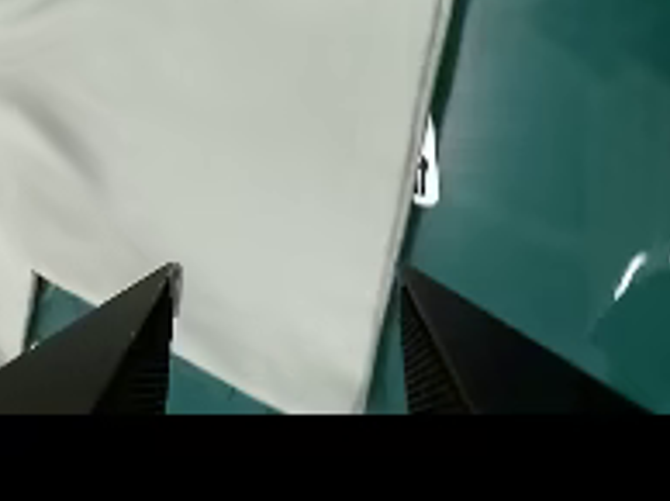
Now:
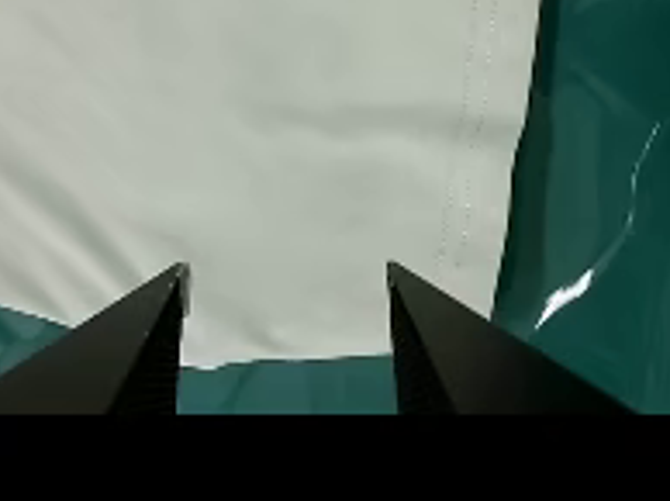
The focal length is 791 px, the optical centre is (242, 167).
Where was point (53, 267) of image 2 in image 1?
hidden
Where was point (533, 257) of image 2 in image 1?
hidden
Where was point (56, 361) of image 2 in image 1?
on the gripper
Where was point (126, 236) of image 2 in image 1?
hidden
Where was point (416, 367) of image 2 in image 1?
on the gripper
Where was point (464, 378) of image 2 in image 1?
on the gripper
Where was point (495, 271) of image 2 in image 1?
hidden
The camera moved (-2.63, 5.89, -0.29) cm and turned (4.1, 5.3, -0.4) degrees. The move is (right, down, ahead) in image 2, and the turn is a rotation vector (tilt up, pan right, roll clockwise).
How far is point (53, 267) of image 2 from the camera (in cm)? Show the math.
Same point in image 1: hidden, so can't triangulate
Estimated depth ≈ 38.3 cm
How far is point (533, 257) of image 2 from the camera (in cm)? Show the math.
Same point in image 1: hidden, so can't triangulate
Estimated depth ≈ 28.8 cm
